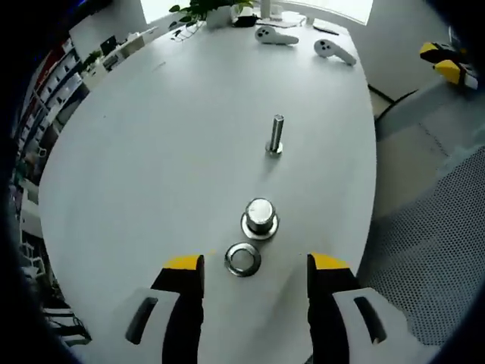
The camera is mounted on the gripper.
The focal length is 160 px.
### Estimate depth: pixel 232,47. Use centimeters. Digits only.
33.8

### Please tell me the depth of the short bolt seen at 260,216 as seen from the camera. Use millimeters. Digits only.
100

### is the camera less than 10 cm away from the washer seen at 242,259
no

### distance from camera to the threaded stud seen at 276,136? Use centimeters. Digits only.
15.9

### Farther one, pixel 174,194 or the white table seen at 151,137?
white table seen at 151,137

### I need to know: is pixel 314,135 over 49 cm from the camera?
no

